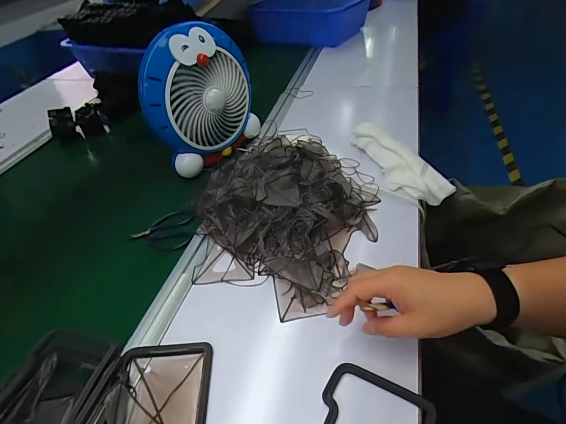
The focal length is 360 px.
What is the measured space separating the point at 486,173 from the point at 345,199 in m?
1.560

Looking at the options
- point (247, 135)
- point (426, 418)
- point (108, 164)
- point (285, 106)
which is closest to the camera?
point (426, 418)

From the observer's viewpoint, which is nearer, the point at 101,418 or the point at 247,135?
the point at 101,418

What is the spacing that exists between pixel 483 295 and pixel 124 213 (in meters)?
1.072

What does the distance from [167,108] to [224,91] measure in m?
0.117

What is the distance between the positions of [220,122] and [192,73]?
0.350 ft

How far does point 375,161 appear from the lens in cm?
65.9

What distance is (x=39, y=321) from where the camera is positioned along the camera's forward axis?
1148mm

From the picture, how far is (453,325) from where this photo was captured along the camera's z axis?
340mm

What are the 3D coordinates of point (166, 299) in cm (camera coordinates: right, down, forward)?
(-15.9, 11.9, 49.0)

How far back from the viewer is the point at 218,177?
62.4 centimetres

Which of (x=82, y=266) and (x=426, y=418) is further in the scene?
(x=82, y=266)

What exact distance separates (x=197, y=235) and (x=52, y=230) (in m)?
0.786

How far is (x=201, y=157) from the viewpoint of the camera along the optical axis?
67.8 cm

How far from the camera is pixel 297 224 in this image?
52.6 cm

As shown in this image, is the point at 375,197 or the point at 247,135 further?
the point at 247,135

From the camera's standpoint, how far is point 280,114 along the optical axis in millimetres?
938

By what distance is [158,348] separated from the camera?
42.4 cm

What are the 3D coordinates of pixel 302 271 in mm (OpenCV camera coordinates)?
(27, 80, 486)

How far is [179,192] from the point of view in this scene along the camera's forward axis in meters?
1.127

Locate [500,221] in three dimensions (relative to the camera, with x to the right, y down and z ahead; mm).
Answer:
(593, 26, 968)

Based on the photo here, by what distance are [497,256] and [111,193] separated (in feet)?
3.785

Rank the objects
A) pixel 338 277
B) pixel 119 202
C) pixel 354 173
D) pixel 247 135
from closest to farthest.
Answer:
pixel 338 277, pixel 354 173, pixel 247 135, pixel 119 202
